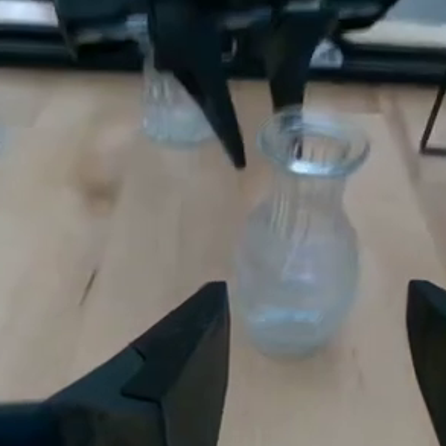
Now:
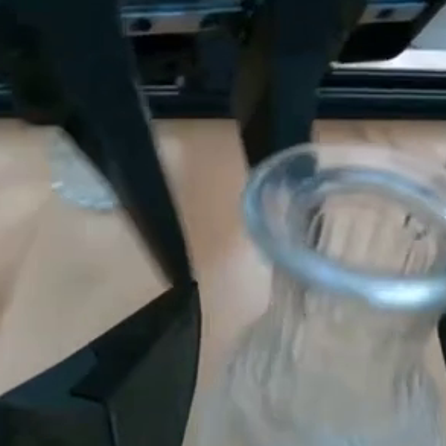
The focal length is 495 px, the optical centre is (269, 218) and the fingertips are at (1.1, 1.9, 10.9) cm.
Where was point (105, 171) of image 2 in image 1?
[203, 106]
